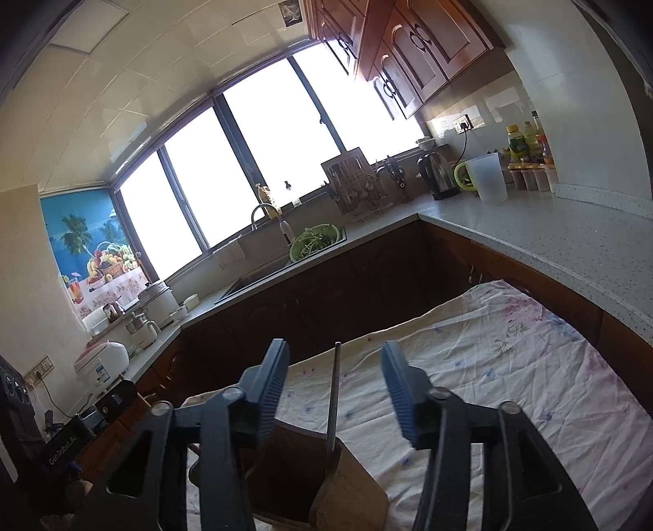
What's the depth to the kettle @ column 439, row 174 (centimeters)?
104 cm
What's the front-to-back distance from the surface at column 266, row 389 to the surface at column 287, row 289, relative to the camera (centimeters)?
112 cm
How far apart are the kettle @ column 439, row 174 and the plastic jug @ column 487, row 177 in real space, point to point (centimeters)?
40 cm
